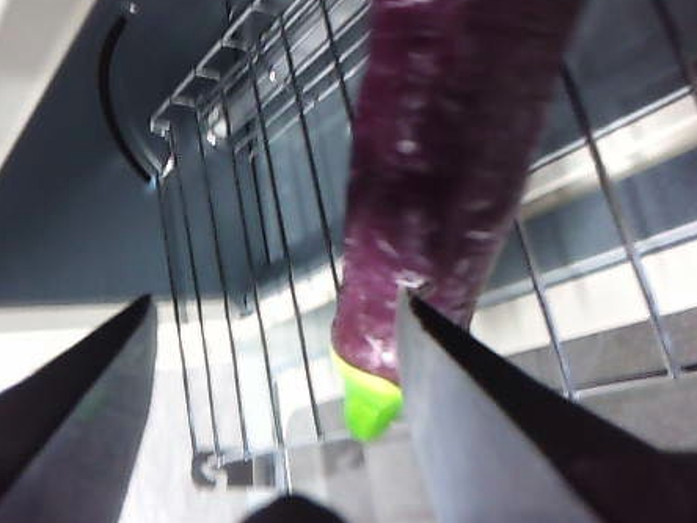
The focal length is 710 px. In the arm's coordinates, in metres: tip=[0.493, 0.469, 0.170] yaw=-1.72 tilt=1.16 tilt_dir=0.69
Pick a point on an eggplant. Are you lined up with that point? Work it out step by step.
Eggplant: at (459, 84)
Going straight down, the gripper lands at: (449, 324)
Gap right in the image ~ 0.026 m
Gap up in the image ~ 0.043 m
Image right, in the arm's axes = (cos(yaw), sin(yaw)) = (cos(-1.72), sin(-1.72)) = (-0.149, -0.989)
Image up, in the arm's axes = (-sin(yaw), cos(yaw)) = (0.989, -0.149)
Move = gap right * image right + gap up * image up = 0.026 * (-0.149, -0.989) + 0.043 * (0.989, -0.149) = (0.039, -0.032) m
New position = tip + move = (0.493, 0.469) + (0.039, -0.032) = (0.532, 0.437) m
Distance to move = sqrt(0.039**2 + (-0.032)**2) = 0.050 m
Lined up (within 0.02 m)? 0.050 >= 0.02, so no
